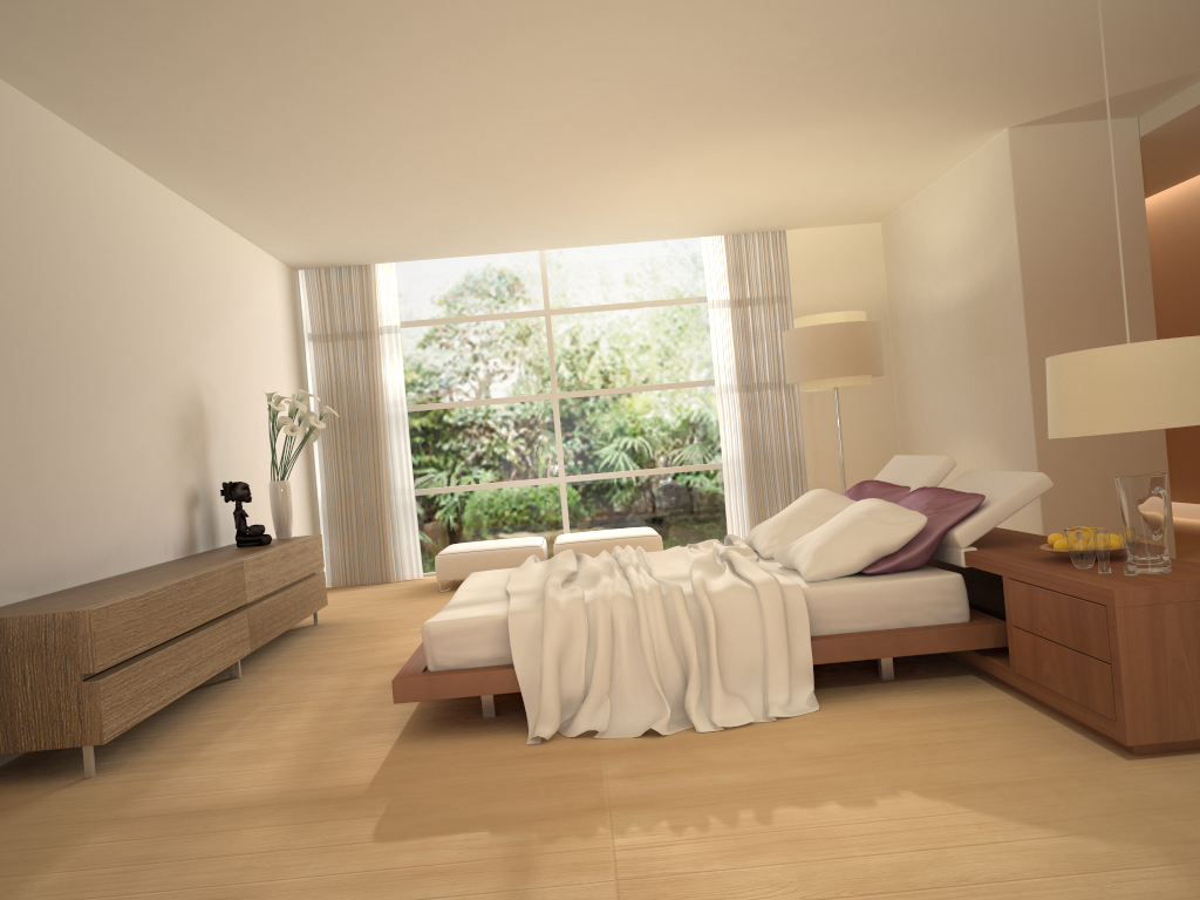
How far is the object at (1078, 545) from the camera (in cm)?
370.4
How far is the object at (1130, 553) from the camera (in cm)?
346.0
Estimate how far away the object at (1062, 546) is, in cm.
394.2
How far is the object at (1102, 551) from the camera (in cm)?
354.8
